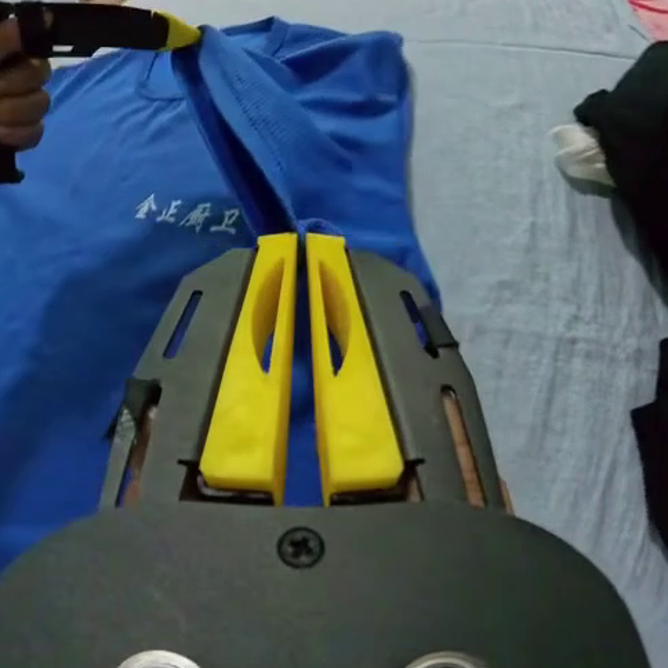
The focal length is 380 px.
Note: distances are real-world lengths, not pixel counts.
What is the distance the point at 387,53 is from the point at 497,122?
4.66 inches

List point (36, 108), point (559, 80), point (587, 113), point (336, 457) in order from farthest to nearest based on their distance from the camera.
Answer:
point (559, 80) → point (587, 113) → point (36, 108) → point (336, 457)

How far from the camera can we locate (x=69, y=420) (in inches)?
9.77

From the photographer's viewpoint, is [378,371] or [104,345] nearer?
[378,371]

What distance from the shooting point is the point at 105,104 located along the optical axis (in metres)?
0.362

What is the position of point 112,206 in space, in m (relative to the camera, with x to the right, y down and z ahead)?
(-0.206, -0.111, 0.304)

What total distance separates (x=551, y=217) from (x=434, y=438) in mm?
239

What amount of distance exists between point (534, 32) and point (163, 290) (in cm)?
45.3

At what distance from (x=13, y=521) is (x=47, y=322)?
17.4cm

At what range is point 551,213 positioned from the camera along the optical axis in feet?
0.793

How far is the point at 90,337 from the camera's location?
10.49 inches

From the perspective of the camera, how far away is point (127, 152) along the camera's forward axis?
324 mm

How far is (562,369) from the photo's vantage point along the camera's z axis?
214 mm

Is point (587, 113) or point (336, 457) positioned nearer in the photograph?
point (336, 457)

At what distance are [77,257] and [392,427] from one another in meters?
0.335

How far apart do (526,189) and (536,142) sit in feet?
0.169

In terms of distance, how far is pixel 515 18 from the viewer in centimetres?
30.8

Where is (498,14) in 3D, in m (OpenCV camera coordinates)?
(0.199, -0.349, 0.313)

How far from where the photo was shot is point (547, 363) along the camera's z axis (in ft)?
0.710

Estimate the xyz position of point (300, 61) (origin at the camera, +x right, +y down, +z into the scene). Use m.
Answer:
(-0.029, -0.253, 0.298)

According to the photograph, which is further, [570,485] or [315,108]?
[315,108]

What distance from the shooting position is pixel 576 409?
8.10 inches

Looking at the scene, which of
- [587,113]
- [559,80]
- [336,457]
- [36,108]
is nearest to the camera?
[336,457]
